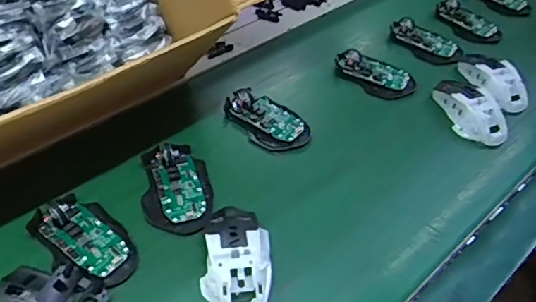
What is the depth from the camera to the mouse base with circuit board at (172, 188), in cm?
53.0
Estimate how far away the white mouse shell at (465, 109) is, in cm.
65.1
